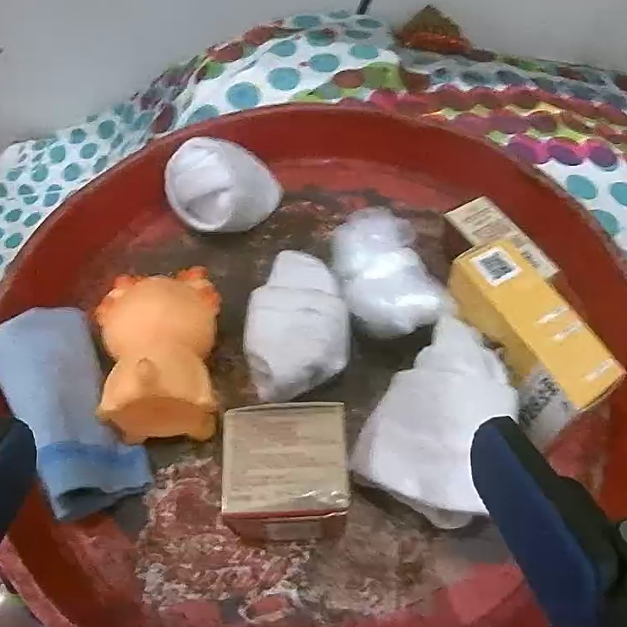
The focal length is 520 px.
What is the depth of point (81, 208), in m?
0.291
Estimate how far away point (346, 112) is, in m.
0.314
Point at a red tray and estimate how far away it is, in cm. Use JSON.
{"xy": [398, 623], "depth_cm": 16.5}
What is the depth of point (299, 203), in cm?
31.8
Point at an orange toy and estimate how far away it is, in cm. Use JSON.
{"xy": [158, 324], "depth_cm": 22.1}
